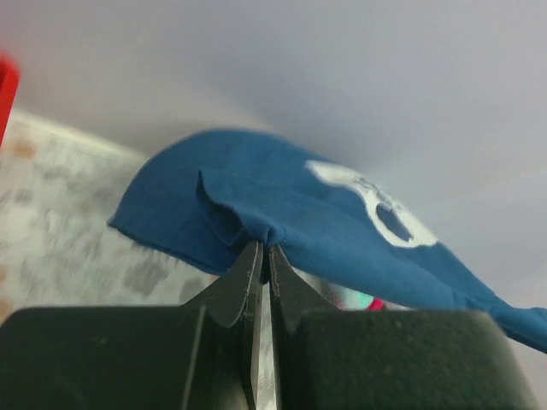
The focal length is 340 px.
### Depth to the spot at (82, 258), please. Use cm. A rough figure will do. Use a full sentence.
The spot at (82, 258) sits 44 cm from the camera.

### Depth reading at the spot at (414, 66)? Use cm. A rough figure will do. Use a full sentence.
The camera sees the spot at (414, 66) at a depth of 46 cm.

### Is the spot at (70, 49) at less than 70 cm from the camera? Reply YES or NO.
YES

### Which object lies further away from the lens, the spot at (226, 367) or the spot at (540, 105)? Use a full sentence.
Out of the spot at (226, 367) and the spot at (540, 105), the one further from the camera is the spot at (540, 105).

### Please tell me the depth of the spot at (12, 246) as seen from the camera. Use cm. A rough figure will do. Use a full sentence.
The spot at (12, 246) sits 39 cm from the camera.

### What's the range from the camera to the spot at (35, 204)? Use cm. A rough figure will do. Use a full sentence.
From the lens, the spot at (35, 204) is about 42 cm away.

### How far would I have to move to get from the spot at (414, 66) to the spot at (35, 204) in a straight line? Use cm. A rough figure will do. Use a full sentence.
A straight line from the spot at (414, 66) to the spot at (35, 204) would be 53 cm long.

